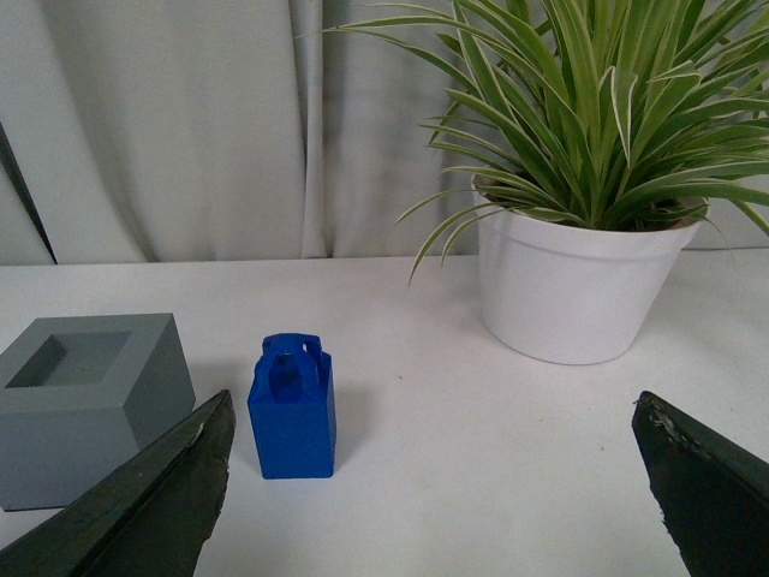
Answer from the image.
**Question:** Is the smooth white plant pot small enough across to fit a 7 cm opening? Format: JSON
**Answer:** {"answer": false}

